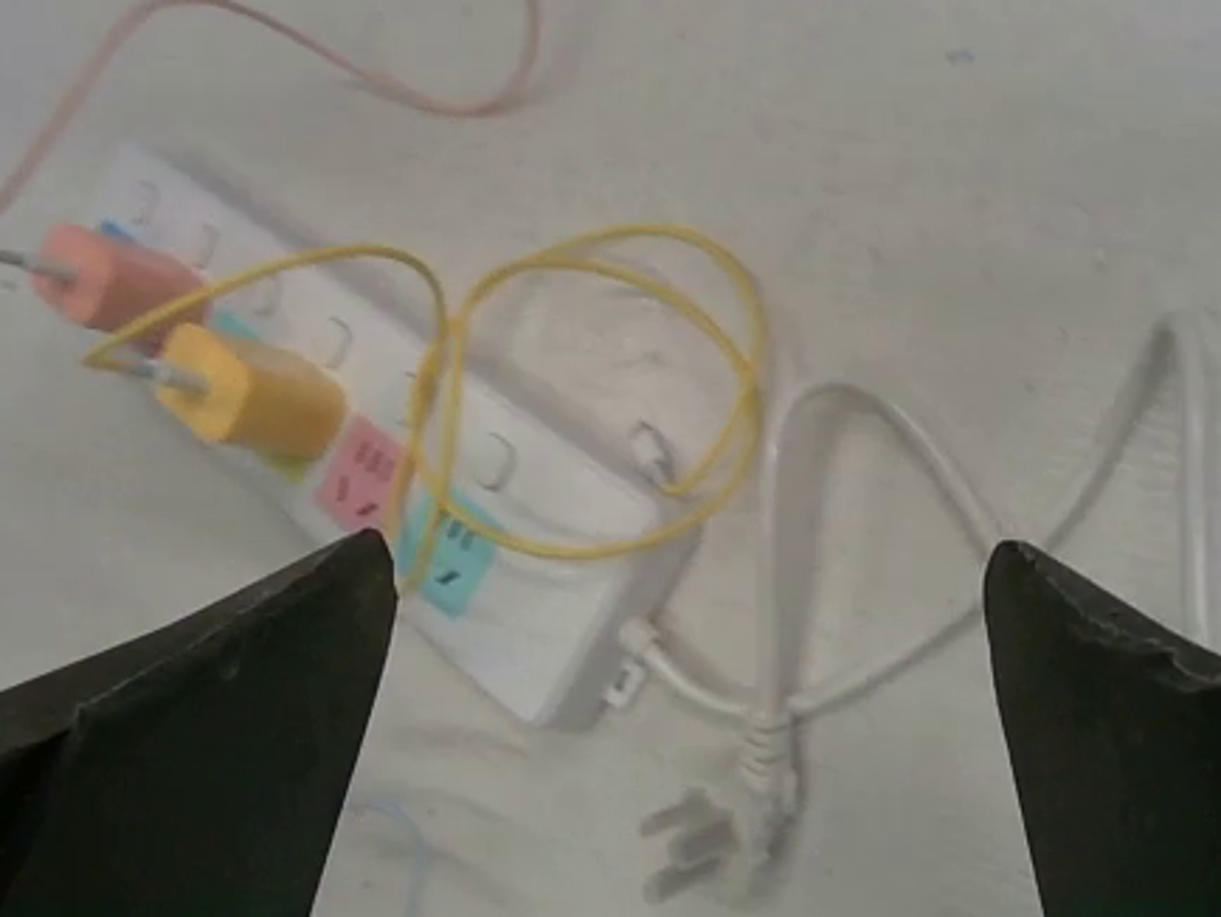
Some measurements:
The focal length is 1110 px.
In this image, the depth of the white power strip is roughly 336 mm.
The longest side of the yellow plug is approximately 55 mm.
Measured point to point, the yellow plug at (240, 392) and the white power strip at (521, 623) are 111 mm apart.
